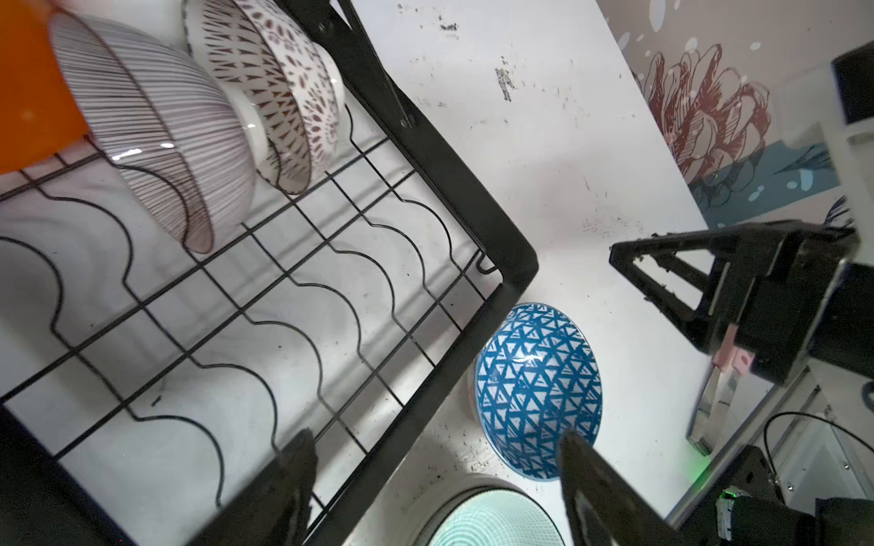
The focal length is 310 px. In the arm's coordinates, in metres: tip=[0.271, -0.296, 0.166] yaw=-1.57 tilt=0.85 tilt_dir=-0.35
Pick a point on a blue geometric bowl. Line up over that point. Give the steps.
Blue geometric bowl: pixel (540, 387)
Where the gripper would land: (357, 403)
Offset right in the image ≈ 0.162 m
Offset up in the image ≈ 0.008 m
Image right, in the arm's axes = (cos(yaw), sin(yaw)) = (cos(-1.57), sin(-1.57)) = (0.001, -1.000)
Image up, in the arm's axes = (-sin(yaw), cos(yaw)) = (1.000, 0.001)
Move = offset right × image right + offset up × image up = 0.162 × (0.001, -1.000) + 0.008 × (1.000, 0.001) = (0.008, -0.162) m
New position = tip + move = (0.271, -0.296) + (0.008, -0.162) = (0.279, -0.458) m
Length of the move = √(0.008² + (-0.162)²) = 0.162 m
Lined up to begin with (within 0.02 m)? 0.162 ≥ 0.02, so no
